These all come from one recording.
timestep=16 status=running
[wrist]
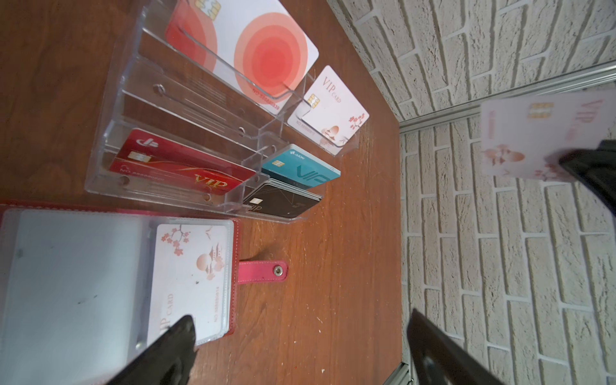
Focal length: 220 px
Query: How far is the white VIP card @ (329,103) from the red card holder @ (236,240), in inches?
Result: 6.1 inches
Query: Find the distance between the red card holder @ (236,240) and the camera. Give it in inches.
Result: 8.6 inches
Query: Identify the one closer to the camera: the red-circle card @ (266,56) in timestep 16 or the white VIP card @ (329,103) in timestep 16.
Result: The red-circle card
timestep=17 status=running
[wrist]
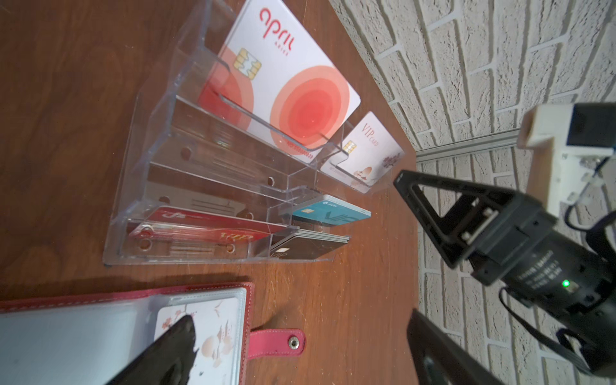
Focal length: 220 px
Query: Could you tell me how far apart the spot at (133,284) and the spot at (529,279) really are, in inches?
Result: 11.4 inches
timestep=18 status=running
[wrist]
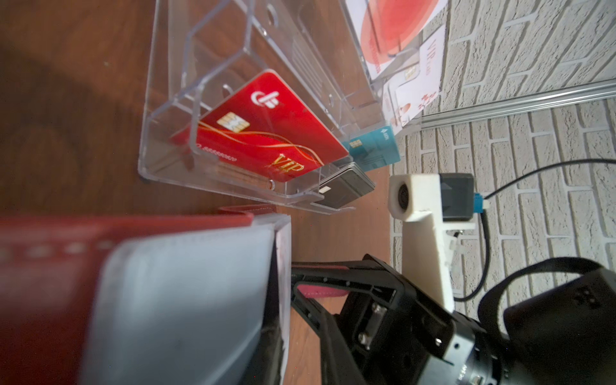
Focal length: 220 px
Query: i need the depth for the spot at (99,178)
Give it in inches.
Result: 2.9 inches
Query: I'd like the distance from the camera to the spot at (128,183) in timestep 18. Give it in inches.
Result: 3.1 inches
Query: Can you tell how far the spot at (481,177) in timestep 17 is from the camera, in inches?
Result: 25.4 inches
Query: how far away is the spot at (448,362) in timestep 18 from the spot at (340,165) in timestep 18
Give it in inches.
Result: 4.8 inches
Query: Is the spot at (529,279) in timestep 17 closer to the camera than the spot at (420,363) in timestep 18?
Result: Nope
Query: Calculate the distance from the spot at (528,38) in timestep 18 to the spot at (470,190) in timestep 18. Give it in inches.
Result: 23.5 inches
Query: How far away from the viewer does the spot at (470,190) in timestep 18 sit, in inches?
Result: 5.4 inches
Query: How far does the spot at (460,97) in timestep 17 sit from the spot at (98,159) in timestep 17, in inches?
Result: 26.8 inches
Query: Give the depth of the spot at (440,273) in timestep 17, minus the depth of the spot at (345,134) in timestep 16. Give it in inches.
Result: 16.1 inches
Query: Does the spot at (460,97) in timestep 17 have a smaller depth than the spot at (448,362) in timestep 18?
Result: Nope
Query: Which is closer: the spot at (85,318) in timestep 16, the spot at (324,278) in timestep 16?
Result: The spot at (85,318) in timestep 16
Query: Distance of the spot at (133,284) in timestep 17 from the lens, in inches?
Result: 5.3 inches
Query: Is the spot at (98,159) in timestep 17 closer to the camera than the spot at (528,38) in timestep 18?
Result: Yep
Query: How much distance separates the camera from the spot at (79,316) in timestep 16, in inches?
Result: 5.0 inches
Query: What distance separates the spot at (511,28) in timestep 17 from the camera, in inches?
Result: 14.7 inches
